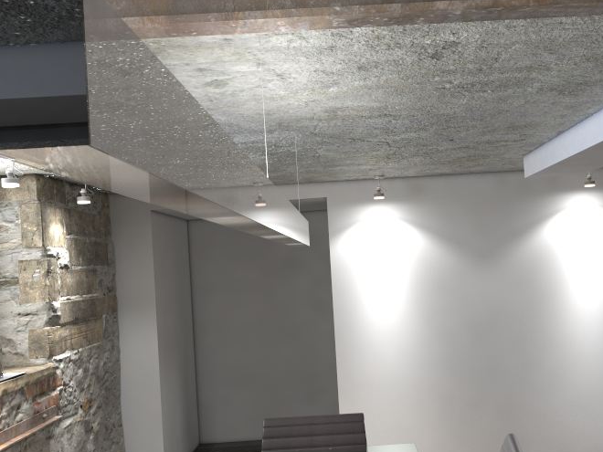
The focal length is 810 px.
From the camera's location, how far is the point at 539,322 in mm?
5846

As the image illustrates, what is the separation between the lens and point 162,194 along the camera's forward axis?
2.97ft

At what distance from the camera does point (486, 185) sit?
19.4 ft

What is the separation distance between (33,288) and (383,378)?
8.33 ft

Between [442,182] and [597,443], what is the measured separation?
2241 mm

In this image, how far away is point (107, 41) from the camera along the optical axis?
0.60 m

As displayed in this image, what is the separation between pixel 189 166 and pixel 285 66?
1660mm

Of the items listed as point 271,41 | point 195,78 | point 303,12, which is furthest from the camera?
point 195,78

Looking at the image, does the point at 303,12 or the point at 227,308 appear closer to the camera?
the point at 303,12

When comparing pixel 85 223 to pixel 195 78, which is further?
pixel 85 223

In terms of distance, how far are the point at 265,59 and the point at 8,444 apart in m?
2.46

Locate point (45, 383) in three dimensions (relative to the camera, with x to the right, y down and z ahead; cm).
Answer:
(-139, 86, 452)

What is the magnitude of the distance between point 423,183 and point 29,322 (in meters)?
2.87

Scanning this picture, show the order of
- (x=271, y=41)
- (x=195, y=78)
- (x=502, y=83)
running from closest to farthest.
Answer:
(x=271, y=41) → (x=195, y=78) → (x=502, y=83)

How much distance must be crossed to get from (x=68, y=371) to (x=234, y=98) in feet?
8.68

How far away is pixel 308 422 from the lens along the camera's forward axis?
3.76m

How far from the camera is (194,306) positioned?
7368 millimetres

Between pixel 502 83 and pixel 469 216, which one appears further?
pixel 469 216

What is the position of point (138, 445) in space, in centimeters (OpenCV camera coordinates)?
(-118, 160, 597)

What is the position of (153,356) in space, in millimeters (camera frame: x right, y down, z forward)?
(-1072, 955, 5995)

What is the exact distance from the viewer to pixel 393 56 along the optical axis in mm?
2416

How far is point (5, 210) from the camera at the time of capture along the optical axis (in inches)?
185

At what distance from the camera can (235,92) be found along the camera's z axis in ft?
9.28
